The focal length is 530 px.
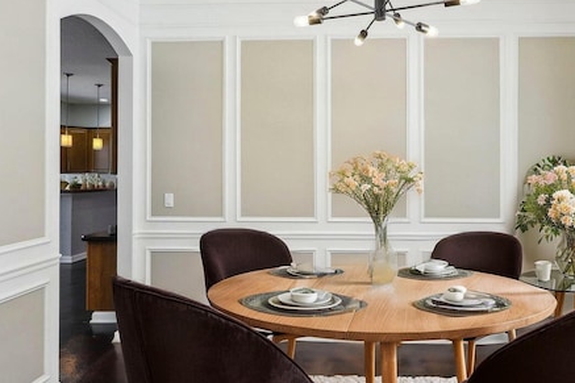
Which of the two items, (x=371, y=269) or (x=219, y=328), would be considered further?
(x=371, y=269)

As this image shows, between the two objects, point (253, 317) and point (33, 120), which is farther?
point (33, 120)

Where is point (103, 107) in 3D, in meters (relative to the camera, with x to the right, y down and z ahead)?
(-3.91, -1.81, 11.55)

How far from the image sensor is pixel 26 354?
2.88 metres

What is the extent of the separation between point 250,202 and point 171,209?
24.3 inches

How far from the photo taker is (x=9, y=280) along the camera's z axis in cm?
272

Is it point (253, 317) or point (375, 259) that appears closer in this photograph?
point (253, 317)

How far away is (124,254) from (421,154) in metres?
2.37

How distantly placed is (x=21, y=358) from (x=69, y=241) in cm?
499

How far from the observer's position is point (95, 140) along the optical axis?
36.7 ft

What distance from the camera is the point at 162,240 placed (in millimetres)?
4153

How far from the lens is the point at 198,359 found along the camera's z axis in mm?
1605

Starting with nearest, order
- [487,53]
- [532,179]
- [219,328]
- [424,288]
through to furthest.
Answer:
[219,328]
[424,288]
[532,179]
[487,53]

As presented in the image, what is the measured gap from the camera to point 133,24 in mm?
4038

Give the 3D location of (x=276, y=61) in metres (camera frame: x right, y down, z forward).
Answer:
(-0.08, -1.00, 4.00)

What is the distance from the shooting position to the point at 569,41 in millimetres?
3708

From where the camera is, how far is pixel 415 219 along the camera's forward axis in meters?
3.92

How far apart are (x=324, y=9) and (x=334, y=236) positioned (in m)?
2.05

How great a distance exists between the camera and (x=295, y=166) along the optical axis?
401 centimetres

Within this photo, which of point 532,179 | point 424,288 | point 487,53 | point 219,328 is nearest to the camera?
point 219,328

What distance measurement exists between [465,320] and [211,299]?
992mm

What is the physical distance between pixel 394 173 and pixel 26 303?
2012mm

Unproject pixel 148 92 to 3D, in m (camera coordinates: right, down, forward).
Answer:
(-1.07, -0.76, 4.13)
